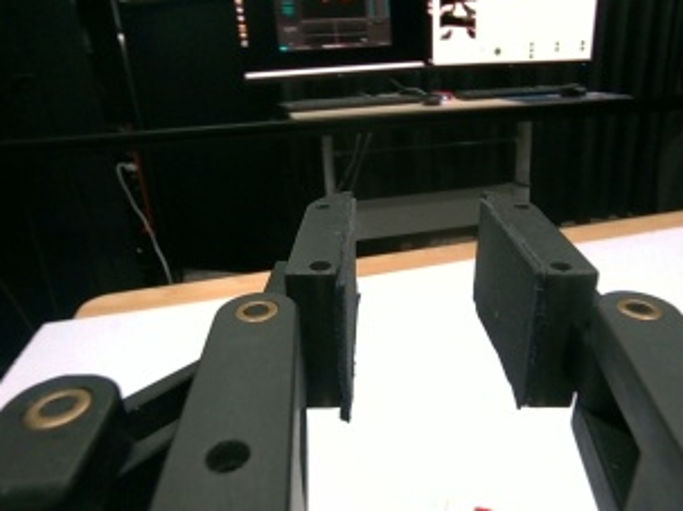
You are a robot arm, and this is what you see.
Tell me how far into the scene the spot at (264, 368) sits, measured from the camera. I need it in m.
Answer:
Approx. 0.065 meters
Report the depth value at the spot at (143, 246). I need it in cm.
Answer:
Approx. 199.6 centimeters
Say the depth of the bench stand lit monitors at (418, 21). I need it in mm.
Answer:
Approx. 1683 millimeters
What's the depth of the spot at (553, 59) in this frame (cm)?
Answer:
Approx. 173.9 centimeters
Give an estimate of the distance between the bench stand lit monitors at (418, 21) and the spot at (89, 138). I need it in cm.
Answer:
Approx. 115.8 centimeters
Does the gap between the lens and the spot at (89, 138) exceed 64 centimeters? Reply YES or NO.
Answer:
YES
